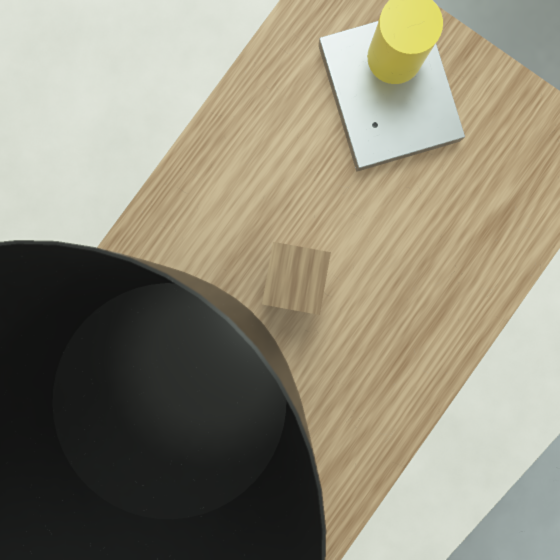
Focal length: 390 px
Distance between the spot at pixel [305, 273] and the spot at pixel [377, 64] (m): 0.191 m
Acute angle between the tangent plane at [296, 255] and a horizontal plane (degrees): 0 deg
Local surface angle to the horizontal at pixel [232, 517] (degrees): 83 deg
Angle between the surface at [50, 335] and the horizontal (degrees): 84 deg
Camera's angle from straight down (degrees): 2 deg
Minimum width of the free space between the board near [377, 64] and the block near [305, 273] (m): 0.084 m
